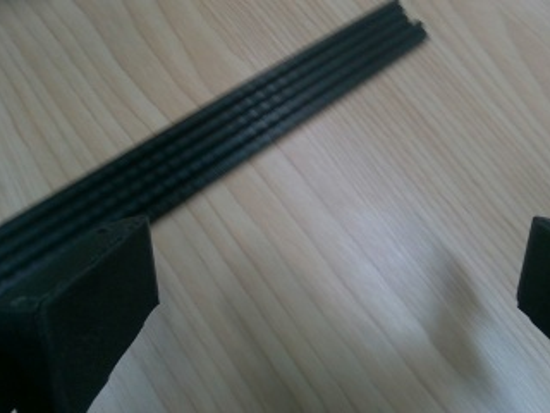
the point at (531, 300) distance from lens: 0.08m
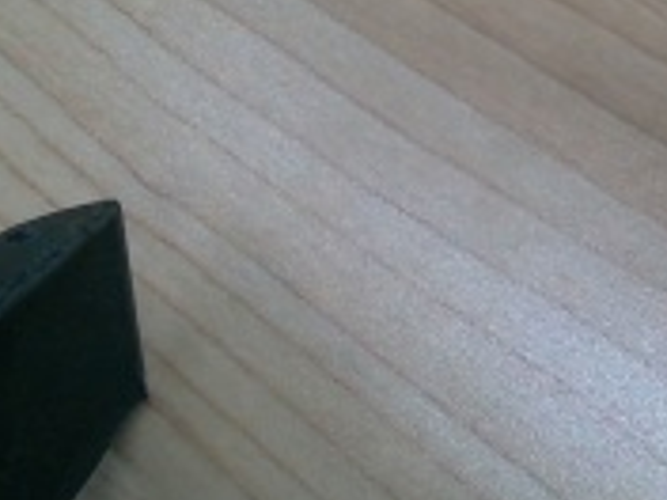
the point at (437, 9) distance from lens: 0.12m
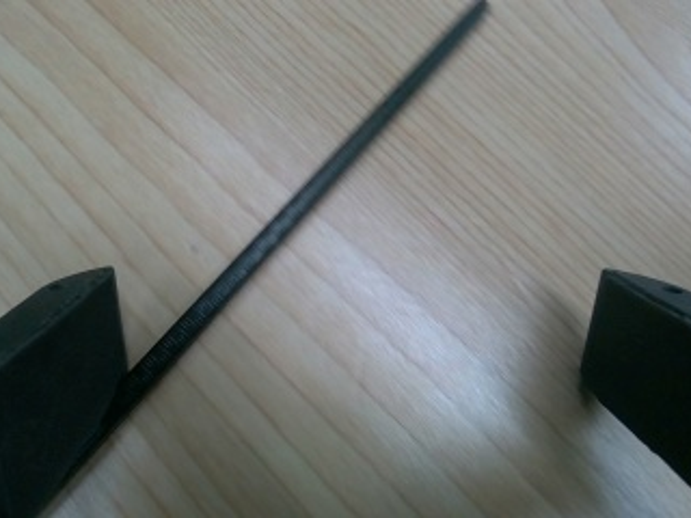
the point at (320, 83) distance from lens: 0.12m
